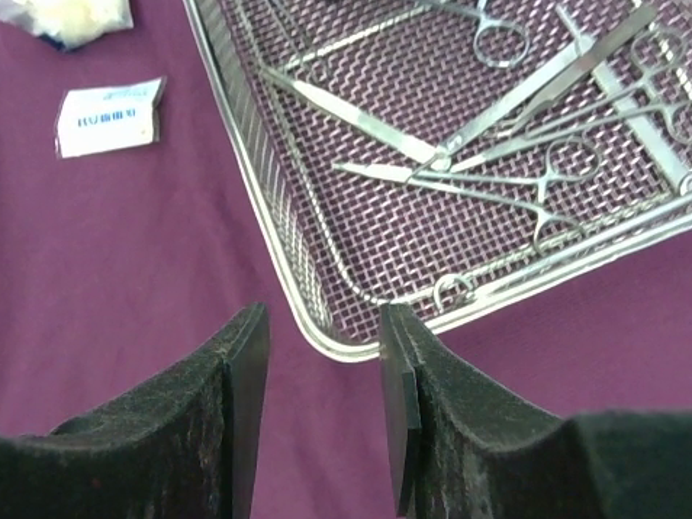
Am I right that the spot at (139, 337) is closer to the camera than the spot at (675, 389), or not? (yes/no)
No
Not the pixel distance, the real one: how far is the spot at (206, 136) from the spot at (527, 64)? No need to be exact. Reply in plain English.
They're about 189 mm apart.
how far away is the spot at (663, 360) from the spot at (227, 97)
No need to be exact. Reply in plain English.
That's roughly 249 mm.
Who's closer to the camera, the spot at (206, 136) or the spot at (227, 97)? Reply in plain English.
Should be the spot at (227, 97).
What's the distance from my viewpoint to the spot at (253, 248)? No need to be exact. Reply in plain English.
321 mm or so.
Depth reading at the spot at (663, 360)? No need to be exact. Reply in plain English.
The depth is 281 mm.
